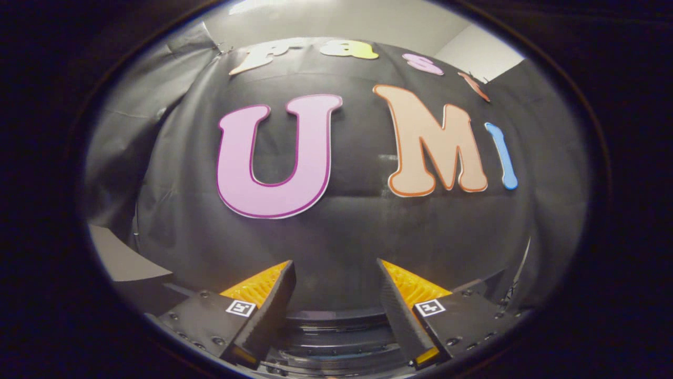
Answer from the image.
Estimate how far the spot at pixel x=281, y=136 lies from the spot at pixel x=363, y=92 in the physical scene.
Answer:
9.3 inches.
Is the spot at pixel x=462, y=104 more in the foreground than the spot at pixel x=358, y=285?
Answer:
No.
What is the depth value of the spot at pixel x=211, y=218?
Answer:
12.4 inches.
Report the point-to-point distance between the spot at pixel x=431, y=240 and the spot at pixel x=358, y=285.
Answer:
7.4 inches.
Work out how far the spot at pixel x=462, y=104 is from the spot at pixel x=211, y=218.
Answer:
33.1 inches.
